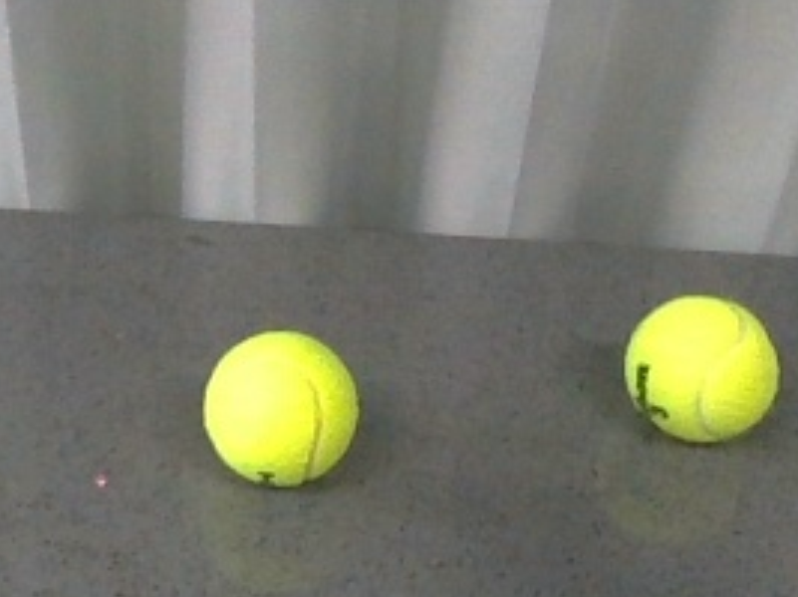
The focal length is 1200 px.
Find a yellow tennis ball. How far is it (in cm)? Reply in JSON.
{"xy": [282, 392], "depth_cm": 50.9}
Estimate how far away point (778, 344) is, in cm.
65.9
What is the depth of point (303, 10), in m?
0.682
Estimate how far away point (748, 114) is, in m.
0.709
